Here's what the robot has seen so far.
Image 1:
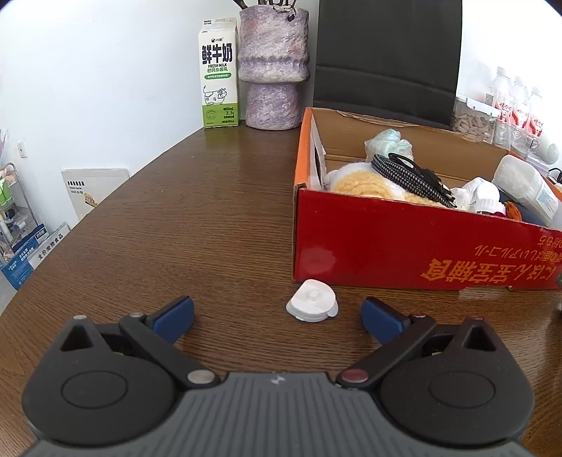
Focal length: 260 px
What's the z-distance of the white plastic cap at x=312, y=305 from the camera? roughly 14.9 cm
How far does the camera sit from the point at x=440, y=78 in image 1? roughly 32.7 cm
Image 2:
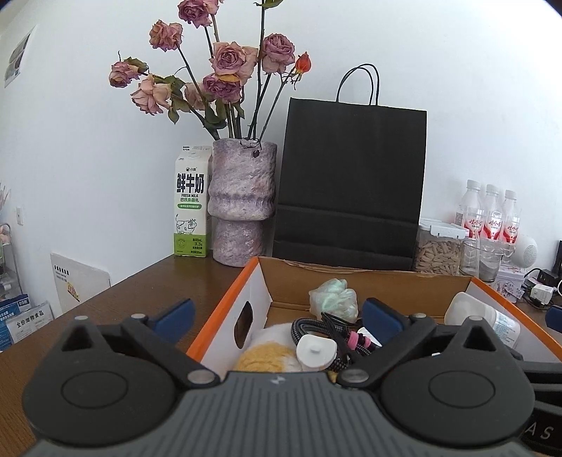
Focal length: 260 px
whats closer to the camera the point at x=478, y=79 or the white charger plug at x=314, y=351 the white charger plug at x=314, y=351
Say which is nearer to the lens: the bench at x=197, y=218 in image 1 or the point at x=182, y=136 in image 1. the bench at x=197, y=218 in image 1
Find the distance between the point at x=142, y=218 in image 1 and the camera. roughly 23.8 cm
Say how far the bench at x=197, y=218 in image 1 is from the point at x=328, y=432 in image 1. roughly 22.2 cm
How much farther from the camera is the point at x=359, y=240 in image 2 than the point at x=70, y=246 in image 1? 24.6 cm
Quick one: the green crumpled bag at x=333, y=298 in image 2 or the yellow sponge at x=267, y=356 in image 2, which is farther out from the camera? the green crumpled bag
